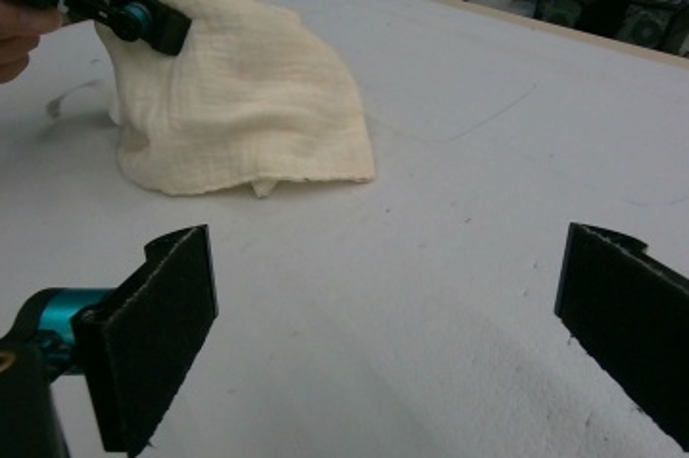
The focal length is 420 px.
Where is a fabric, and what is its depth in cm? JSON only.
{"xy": [240, 112], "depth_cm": 24.5}
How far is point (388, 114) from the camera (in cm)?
31.4
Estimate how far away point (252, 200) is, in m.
0.25
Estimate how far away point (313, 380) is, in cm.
16.7
